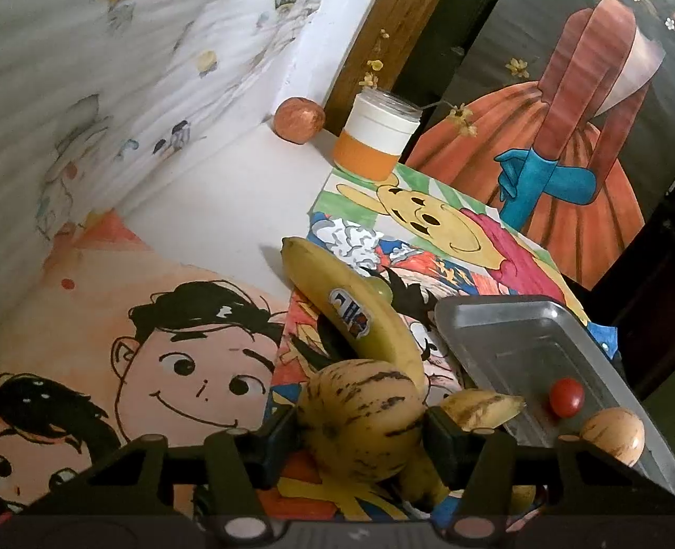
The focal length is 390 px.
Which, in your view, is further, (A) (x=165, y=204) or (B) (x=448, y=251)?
(B) (x=448, y=251)

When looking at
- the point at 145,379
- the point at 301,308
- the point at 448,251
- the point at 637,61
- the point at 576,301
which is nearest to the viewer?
the point at 145,379

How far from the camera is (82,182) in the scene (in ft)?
0.463

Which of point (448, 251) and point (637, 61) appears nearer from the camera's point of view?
point (448, 251)

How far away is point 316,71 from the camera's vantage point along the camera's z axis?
50.2 cm

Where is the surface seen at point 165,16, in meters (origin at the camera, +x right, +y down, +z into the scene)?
(-0.074, -0.112, 0.128)

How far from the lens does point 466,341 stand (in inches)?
11.09

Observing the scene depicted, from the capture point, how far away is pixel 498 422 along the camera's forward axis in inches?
7.55

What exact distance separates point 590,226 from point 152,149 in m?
0.911

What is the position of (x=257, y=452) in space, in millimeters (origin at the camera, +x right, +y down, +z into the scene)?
(-23, 49, 99)

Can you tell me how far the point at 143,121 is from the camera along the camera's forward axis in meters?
0.179

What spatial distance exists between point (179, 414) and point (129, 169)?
0.130 m

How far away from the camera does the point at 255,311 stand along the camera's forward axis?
0.220m

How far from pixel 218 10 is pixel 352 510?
0.278 metres

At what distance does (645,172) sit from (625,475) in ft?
3.114

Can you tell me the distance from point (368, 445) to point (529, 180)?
788mm

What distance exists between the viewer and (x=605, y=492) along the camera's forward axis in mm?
54

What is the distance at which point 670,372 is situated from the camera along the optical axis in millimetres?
643

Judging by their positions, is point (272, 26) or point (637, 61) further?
point (637, 61)

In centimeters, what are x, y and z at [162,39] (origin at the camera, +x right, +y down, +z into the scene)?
(-7.9, -10.7, 13.9)

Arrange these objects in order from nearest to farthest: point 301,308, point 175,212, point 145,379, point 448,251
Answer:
point 145,379, point 301,308, point 175,212, point 448,251

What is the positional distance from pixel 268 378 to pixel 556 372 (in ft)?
0.825

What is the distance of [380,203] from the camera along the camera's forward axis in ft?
1.425
